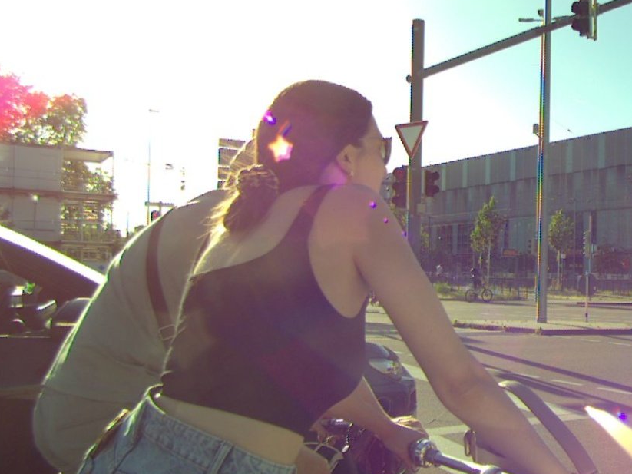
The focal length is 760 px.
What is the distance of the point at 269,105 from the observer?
1.19 meters

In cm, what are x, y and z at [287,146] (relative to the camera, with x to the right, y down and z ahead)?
(-4, -13, 116)

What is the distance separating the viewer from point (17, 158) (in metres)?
47.6

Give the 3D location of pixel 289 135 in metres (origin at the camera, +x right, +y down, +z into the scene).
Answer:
(-0.03, -0.15, 1.18)

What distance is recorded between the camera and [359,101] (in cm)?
121

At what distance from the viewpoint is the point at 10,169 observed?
47.1 metres

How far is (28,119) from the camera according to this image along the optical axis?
214ft

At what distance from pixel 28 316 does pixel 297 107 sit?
188 centimetres

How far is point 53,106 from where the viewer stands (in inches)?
2926

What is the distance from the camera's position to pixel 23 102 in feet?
221

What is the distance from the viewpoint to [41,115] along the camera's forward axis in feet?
219

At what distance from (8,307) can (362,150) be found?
367 cm

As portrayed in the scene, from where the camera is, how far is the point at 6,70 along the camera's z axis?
68.8 m

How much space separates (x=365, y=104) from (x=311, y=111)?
128 mm

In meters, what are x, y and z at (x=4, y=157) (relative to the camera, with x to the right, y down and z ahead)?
(-17.55, -4.34, 47.40)

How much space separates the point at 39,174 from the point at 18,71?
25841 mm
